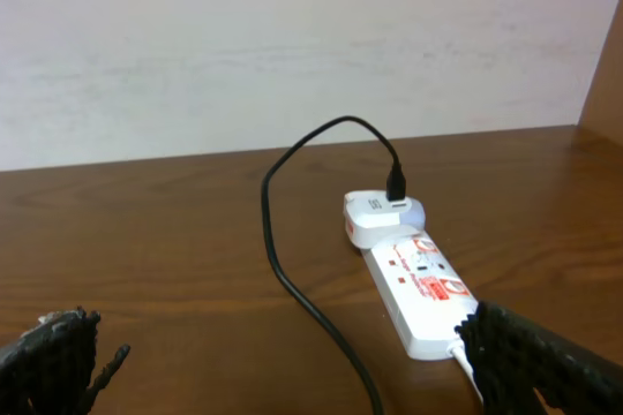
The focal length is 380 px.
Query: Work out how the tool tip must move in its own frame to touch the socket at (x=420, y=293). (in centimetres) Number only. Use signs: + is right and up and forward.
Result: (12, -12, 17)
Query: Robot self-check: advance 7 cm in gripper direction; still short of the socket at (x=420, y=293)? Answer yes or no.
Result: yes
